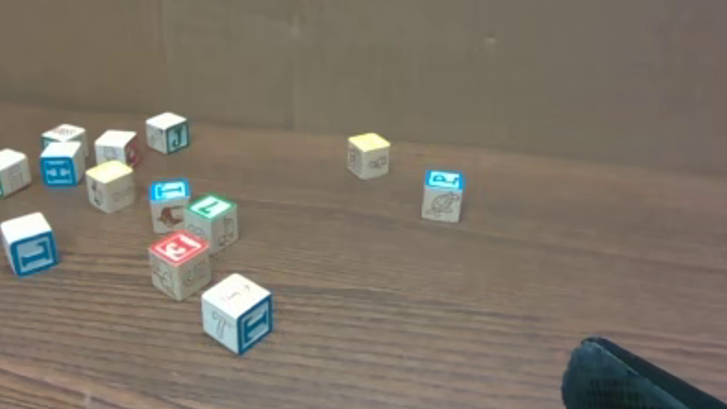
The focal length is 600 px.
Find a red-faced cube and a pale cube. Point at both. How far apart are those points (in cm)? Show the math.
Red-faced cube: pixel (180, 252), depth ≈ 39.8 cm
Pale cube: pixel (28, 237), depth ≈ 41.8 cm
Difference in the image plane ≈ 11.0 cm
Depth difference = 41.8 - 39.8 = 2.0 cm
Total distance = sqrt(difference in the image plane^2 + depth difference^2) = sqrt(11.0^2 + 2.0^2) = 11.2 cm
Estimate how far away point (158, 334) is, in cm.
37.1
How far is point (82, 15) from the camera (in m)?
0.686
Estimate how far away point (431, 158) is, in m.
0.591
